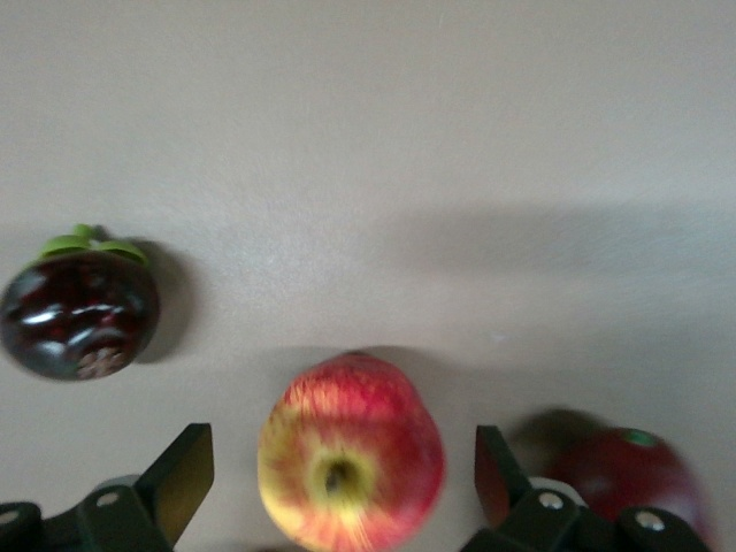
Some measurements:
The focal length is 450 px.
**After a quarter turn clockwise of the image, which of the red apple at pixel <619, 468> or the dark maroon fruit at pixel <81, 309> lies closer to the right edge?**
the dark maroon fruit

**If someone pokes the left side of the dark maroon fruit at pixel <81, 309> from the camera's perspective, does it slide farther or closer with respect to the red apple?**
closer

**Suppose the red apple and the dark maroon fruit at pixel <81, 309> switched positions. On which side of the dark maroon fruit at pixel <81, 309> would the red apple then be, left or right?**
left

